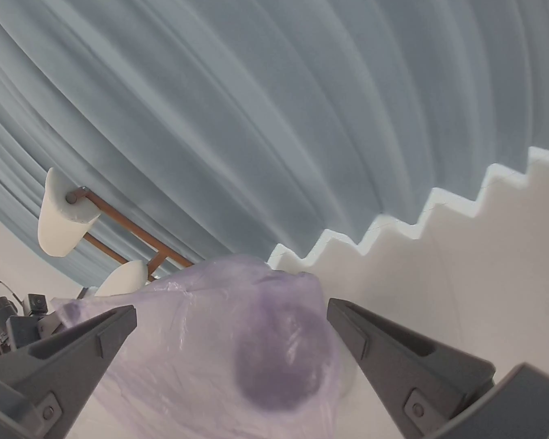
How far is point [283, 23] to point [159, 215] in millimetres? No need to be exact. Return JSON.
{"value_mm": 688}
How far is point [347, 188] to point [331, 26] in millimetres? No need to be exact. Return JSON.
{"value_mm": 386}
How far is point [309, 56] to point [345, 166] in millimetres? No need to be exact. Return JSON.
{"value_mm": 272}
